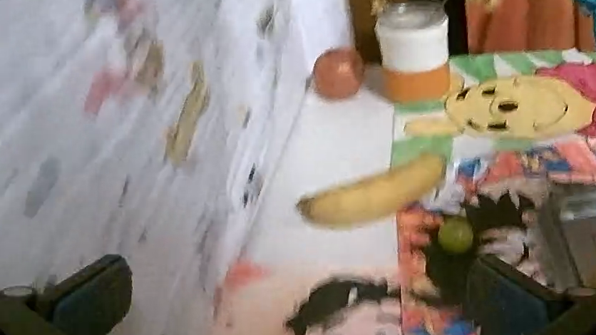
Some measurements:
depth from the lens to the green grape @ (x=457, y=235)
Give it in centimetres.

38.2cm

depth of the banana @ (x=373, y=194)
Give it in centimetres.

43.4cm

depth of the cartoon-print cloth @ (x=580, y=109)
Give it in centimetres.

53.6cm

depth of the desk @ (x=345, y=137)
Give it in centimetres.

58.2cm

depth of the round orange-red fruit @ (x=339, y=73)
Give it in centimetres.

64.7cm

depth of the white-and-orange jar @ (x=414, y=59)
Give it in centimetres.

59.2cm

